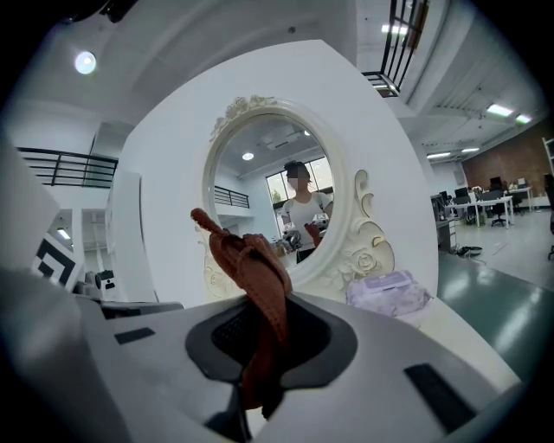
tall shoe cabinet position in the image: Can't see any tall shoe cabinet
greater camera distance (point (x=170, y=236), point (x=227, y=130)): Point (x=170, y=236)
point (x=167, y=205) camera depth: 614 mm
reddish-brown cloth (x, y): (x=255, y=286)
